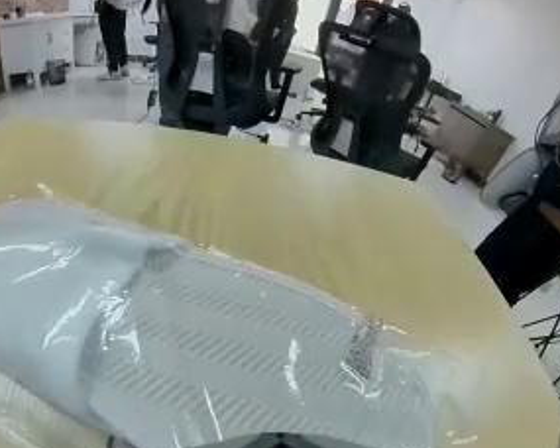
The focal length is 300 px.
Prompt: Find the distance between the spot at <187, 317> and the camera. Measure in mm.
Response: about 141 mm

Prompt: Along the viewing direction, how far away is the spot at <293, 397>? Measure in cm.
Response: about 12.2 cm

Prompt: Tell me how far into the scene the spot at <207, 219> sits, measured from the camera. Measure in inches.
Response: about 9.3 in

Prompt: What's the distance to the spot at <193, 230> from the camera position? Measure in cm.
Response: about 22.0 cm

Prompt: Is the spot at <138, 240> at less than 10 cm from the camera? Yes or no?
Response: no

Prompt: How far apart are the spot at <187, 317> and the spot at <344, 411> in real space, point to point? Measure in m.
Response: about 0.092 m

